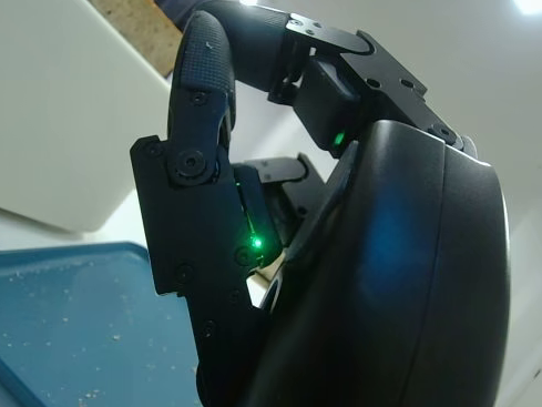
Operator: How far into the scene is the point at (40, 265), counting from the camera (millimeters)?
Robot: That's 220 millimeters.
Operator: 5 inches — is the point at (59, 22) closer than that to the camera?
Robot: nope
